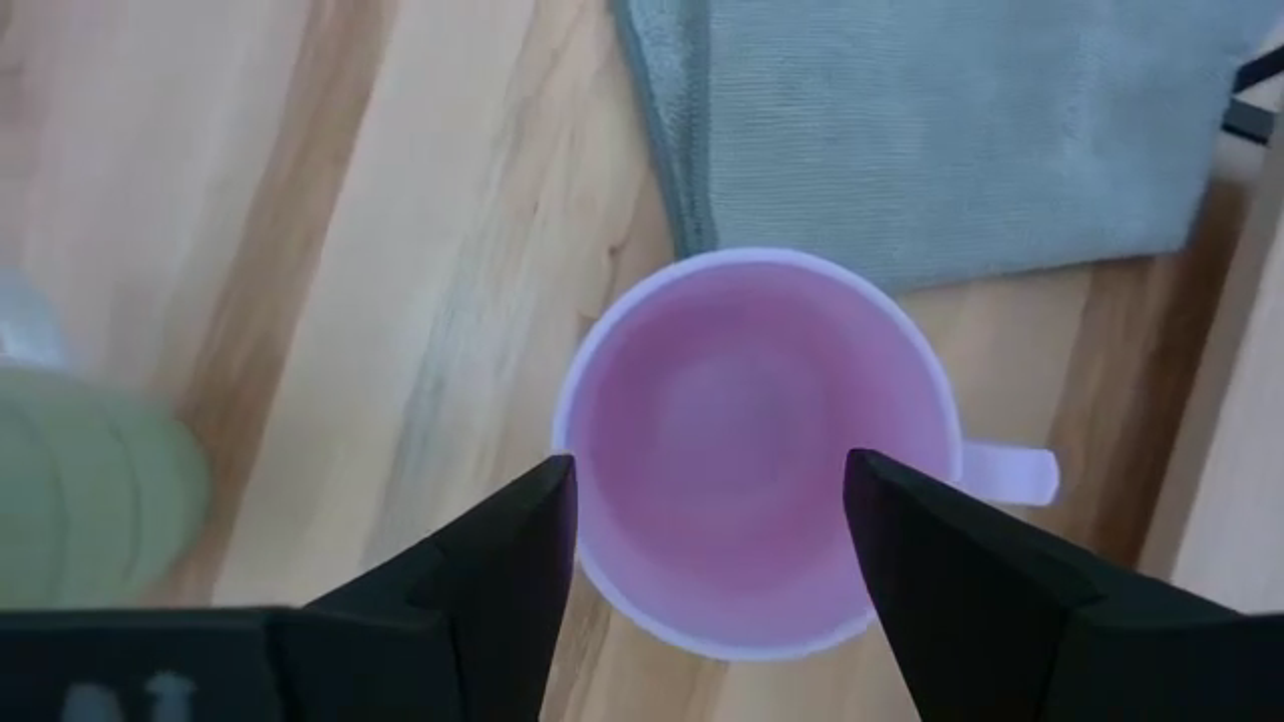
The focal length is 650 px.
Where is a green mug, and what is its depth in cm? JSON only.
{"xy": [105, 472], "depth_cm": 16.1}
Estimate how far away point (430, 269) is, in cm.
22.5
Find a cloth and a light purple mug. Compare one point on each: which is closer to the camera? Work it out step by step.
Cloth: pixel (943, 141), depth ≈ 21.8 cm
Light purple mug: pixel (755, 368), depth ≈ 17.9 cm
Depths: 17.9 < 21.8
Closer: light purple mug
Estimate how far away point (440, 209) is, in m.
0.23
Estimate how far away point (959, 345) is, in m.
0.23
